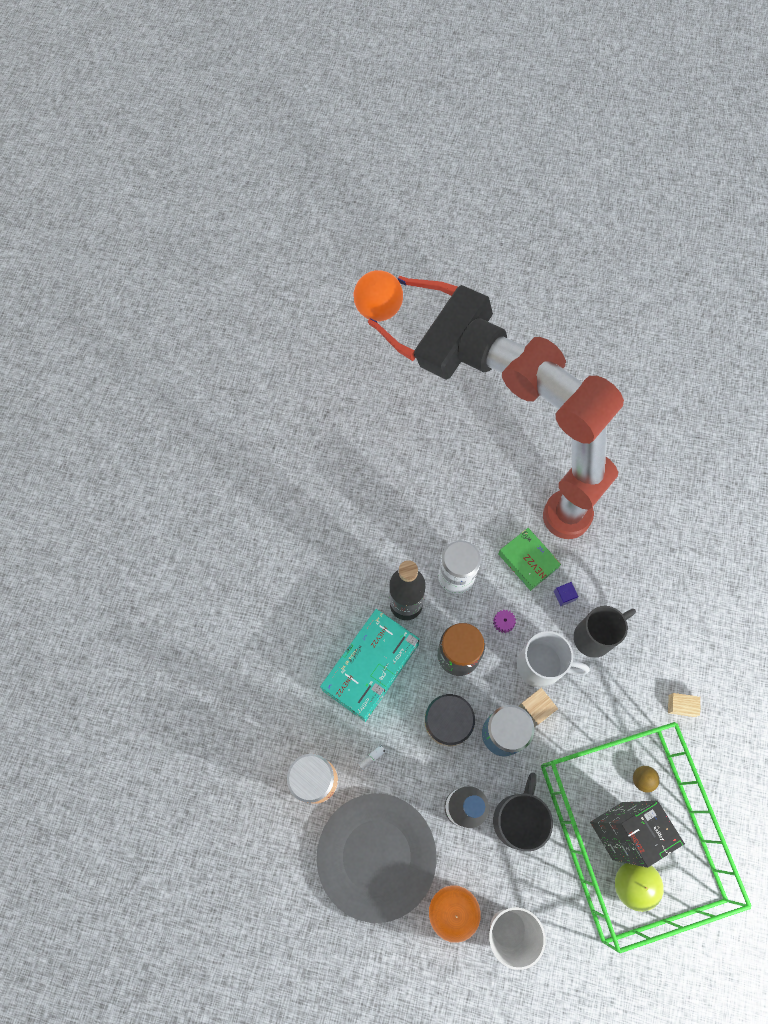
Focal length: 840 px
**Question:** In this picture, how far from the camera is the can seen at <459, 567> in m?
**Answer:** 1.42 meters

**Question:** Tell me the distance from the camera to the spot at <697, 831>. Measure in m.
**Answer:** 1.39 meters

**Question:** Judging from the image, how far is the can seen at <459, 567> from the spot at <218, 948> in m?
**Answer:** 0.72 meters

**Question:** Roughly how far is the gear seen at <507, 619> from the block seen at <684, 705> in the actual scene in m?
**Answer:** 0.33 meters

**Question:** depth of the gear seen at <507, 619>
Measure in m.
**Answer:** 1.49 meters

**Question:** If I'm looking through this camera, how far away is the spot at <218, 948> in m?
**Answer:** 1.34 meters

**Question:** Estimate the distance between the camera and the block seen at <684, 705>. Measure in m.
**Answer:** 1.43 meters

